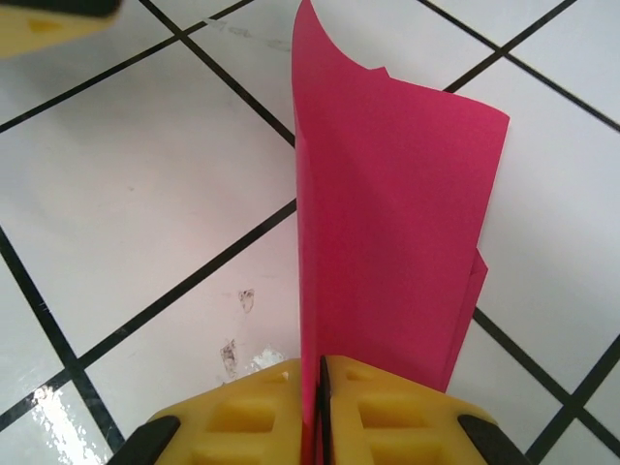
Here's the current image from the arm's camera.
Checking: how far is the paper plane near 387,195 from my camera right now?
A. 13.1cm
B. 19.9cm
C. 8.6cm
A
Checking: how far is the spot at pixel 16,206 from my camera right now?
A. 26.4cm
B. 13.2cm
B
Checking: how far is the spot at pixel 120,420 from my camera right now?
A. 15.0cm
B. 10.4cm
B
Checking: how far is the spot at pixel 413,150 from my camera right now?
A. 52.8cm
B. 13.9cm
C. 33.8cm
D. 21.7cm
B
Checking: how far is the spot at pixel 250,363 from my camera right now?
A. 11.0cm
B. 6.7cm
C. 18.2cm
A
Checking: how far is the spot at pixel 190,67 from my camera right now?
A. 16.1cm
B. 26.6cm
A
